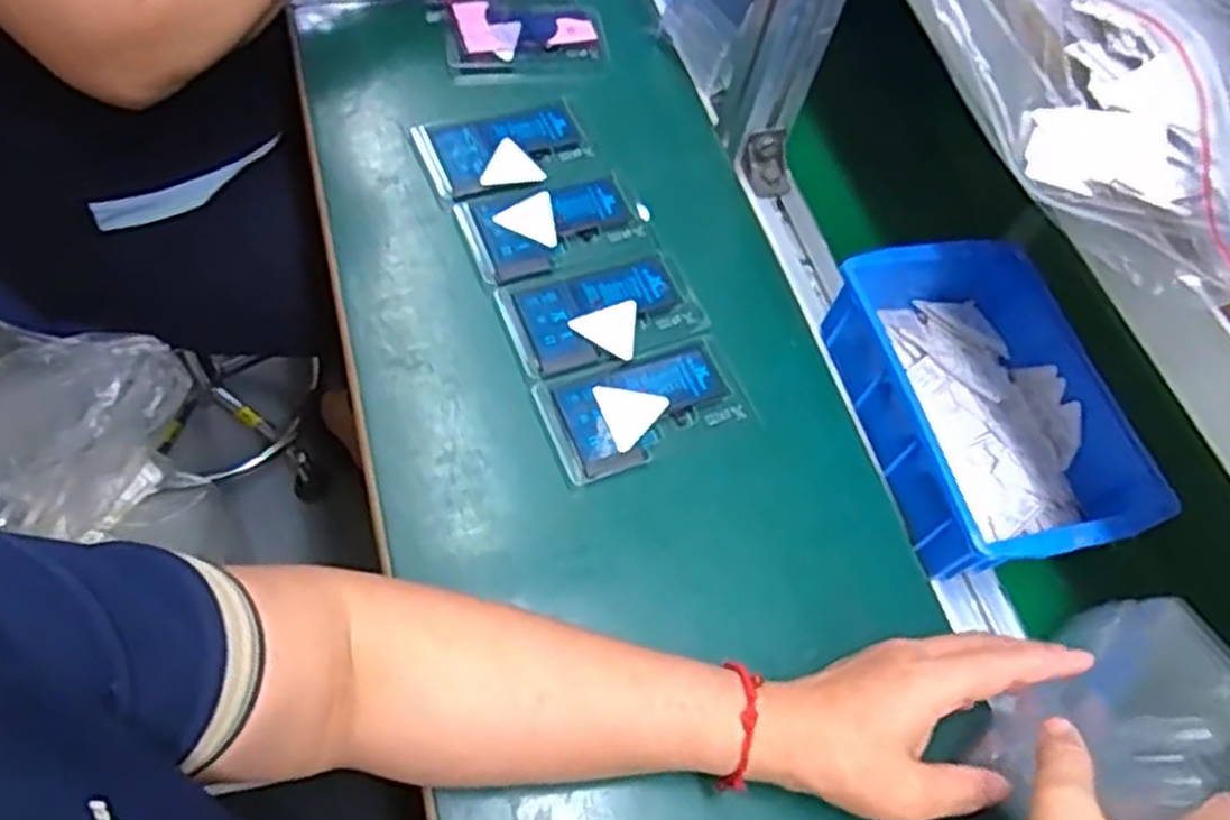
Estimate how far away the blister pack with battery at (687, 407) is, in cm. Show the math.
Edges: (552, 442), (722, 374)
True span ~ 11.3 cm
Span in the image = sqrt((722 - 552)**2 + (442 - 374)**2) = 183 px
Focal length ~ 890 px
Depth = focal length * true span / span in the image = 890 * 11.3 / 183 = 55.0 cm
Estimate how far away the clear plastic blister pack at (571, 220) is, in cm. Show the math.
Edges: (473, 252), (634, 207)
True span ~ 11.4 cm
Span in the image = sqrt((634 - 473)**2 + (252 - 207)**2) = 167 px
Depth = focal length * true span / span in the image = 890 * 11.4 / 167 = 60.8 cm
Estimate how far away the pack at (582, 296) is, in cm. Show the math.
Edges: (510, 337), (680, 289)
True span ~ 11.4 cm
Span in the image = sqrt((680 - 510)**2 + (337 - 289)**2) = 177 px
Depth = focal length * true span / span in the image = 890 * 11.4 / 177 = 57.3 cm
